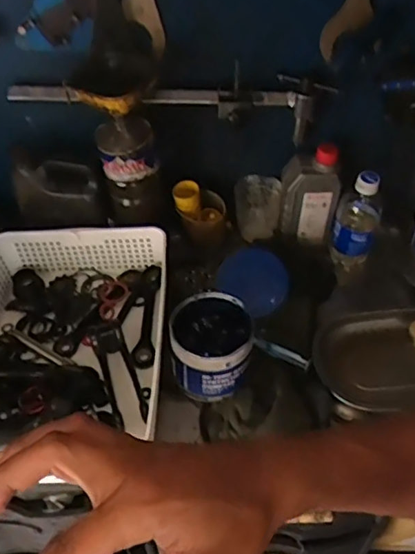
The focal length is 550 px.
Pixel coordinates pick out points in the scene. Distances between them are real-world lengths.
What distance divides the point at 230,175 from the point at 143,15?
10.70 inches

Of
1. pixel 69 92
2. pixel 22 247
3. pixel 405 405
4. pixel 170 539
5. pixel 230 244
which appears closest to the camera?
pixel 170 539

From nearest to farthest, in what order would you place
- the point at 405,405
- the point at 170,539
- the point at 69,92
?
1. the point at 170,539
2. the point at 69,92
3. the point at 405,405

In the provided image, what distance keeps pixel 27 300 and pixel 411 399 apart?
529 millimetres

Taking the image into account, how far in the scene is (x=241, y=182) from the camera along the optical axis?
843mm

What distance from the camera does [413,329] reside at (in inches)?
29.68

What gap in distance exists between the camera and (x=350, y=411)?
69.0cm

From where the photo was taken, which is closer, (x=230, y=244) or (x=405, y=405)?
(x=405, y=405)

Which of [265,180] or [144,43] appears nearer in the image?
[144,43]

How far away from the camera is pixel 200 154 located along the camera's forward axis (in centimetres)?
84.6

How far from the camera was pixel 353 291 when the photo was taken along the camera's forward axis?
817mm

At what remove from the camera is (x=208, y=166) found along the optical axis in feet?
2.80

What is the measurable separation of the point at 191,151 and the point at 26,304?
33.2cm

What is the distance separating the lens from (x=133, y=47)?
2.181 ft

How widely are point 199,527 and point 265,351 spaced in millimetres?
462

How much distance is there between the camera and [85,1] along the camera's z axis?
0.62m

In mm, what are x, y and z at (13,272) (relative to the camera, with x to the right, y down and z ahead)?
(-279, -7, 805)

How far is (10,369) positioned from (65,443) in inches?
15.92

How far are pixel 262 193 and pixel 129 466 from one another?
0.60 metres

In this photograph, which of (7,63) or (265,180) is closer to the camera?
(7,63)

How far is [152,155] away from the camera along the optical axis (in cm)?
71.3

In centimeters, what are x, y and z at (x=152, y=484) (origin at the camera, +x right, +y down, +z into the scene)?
(-2.8, 10.8, 29.5)

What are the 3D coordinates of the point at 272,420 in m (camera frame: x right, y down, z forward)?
(0.077, 0.168, 0.658)
